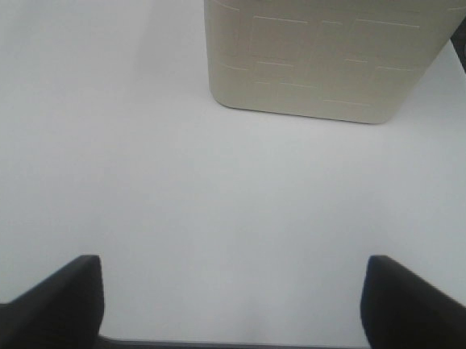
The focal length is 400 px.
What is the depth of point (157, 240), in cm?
37.2
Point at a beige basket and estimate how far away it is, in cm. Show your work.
Pixel: (330, 56)
Edge pixels: (207, 62), (432, 62)
Size in the image = 432 - 207 = 225 px
True size ≈ 21.6 cm
Depth = focal length × true size / size in the image = 400 × 21.6 / 225 = 38.4 cm
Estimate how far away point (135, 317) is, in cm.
33.1
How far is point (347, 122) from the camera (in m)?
0.468
